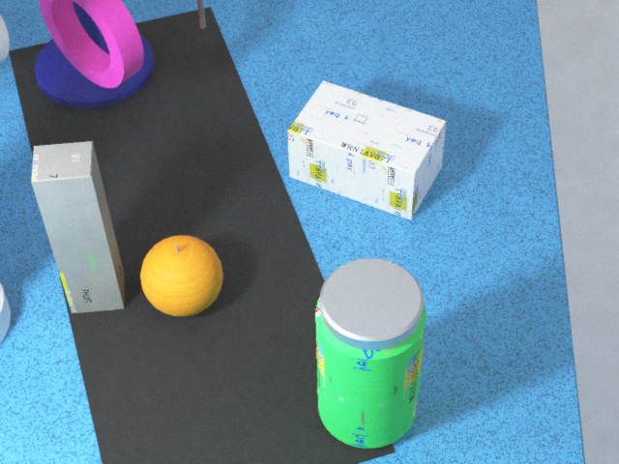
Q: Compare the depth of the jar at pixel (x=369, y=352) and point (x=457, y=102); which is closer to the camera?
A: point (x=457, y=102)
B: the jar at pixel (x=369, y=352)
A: B
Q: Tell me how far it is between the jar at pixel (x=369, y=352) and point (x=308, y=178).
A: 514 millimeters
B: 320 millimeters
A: B
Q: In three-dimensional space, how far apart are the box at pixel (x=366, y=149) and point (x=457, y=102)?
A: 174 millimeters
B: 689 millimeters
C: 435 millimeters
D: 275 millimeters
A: A
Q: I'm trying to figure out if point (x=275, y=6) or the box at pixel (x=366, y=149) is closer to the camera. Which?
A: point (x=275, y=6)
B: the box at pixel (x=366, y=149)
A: B
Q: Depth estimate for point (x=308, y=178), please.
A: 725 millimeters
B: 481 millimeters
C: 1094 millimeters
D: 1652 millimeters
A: C
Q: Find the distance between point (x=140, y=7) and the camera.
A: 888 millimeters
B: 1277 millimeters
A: B
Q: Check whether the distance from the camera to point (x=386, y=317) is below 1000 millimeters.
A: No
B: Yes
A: B
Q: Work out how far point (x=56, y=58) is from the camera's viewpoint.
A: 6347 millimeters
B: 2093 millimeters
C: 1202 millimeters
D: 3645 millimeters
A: C
